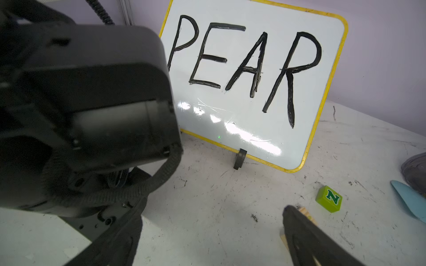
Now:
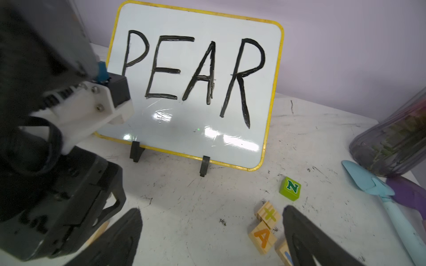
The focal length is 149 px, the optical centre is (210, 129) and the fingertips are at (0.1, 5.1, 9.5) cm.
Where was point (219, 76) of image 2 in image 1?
[267, 70]
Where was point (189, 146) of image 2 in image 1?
[226, 136]
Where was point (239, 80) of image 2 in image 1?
[289, 76]
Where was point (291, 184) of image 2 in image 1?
[331, 194]
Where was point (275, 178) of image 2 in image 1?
[312, 185]
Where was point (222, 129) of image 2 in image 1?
[263, 125]
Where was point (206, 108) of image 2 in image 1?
[249, 101]
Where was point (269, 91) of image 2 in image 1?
[321, 92]
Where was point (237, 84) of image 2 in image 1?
[286, 79]
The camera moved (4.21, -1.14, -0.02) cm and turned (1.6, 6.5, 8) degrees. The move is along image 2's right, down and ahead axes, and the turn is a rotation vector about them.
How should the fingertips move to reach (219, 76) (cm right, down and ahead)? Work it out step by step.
Match in image 1: (267, 70)
Lens distortion: small
With the camera's turn undone = (267, 70) rotated by (-1.6, -6.5, -8) degrees = (240, 71)
Disparity in x = 240 - 219 = 21 px
Pixels from centre = 240 - 210 = 30 px
Depth = (focal length × move right - pixels from centre × move ahead) / disparity = (149 × 4.21 - 30 × (-0.02)) / 21 = (627.29 - (-0.6)) / 21 = 627.89 / 21 = 29.9 cm
Right of the camera ≈ 1.9 cm
Down from the camera ≈ -10.0 cm
Offset = (right, down, depth) - fingertips = (1.9, -10.0, 29.9) - (0.1, 5.1, 9.5) = (1.8, -15.1, 20.4) cm
Between the fingers? no
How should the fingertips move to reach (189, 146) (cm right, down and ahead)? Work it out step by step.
Match in image 1: (226, 136)
Lens distortion: small
With the camera's turn undone = (226, 136) rotated by (-1.6, -6.5, -8) degrees = (210, 139)
Disparity in x = 210 - 189 = 21 px
Pixels from centre = 210 - 210 = 0 px
Depth = (focal length × move right - pixels from centre × move ahead) / disparity = (149 × 4.21 - 0 × (-0.02)) / 21 = (627.29 - 0) / 21 = 627.29 / 21 = 29.9 cm
Right of the camera ≈ -4.2 cm
Down from the camera ≈ 3.1 cm
Offset = (right, down, depth) - fingertips = (-4.2, 3.1, 29.9) - (0.1, 5.1, 9.5) = (-4.3, -2.0, 20.4) cm
Between the fingers? no
